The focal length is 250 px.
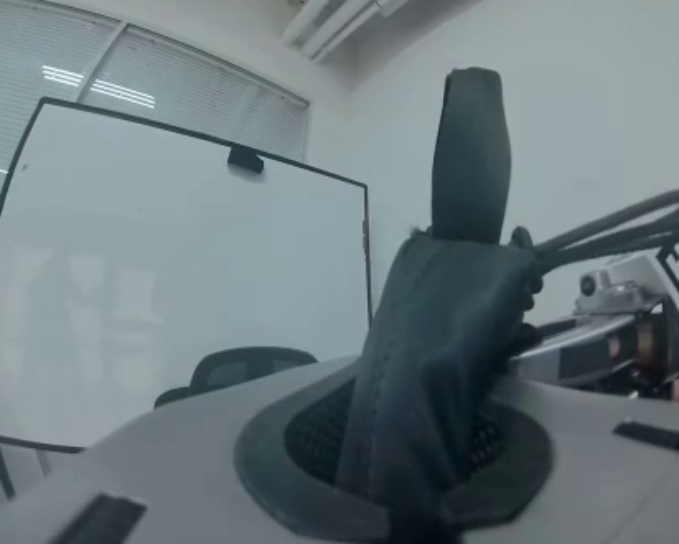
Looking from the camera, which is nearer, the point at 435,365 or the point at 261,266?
the point at 435,365

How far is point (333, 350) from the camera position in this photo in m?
0.866

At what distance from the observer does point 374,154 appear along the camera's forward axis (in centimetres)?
116.9

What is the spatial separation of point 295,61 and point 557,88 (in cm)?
138.6

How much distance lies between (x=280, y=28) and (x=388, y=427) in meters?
1.881

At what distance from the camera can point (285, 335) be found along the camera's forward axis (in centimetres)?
78.2

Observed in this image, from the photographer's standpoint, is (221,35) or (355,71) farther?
(355,71)

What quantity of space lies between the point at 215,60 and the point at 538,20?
1.474 metres

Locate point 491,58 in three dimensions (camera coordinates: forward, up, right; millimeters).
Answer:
(649, 849, 583)

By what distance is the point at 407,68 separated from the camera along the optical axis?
100.7cm

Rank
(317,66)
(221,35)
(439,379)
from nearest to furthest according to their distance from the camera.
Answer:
(439,379)
(221,35)
(317,66)

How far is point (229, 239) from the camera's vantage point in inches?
27.94

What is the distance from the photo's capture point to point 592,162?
44.0cm

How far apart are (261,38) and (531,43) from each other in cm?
138.7

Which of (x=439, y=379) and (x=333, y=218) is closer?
(x=439, y=379)

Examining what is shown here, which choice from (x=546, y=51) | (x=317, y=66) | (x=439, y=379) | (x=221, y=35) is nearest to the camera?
(x=439, y=379)

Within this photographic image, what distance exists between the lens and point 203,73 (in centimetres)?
92.0

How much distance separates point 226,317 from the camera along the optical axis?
2.277 ft

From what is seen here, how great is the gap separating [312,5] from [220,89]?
0.679 metres

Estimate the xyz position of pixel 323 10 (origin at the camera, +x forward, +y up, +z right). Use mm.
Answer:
(1064, 1596, -181)

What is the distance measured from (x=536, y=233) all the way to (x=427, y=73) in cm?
92.5

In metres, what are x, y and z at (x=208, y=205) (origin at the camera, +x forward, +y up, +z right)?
(0.679, 0.180, -0.381)

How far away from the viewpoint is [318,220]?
0.874m
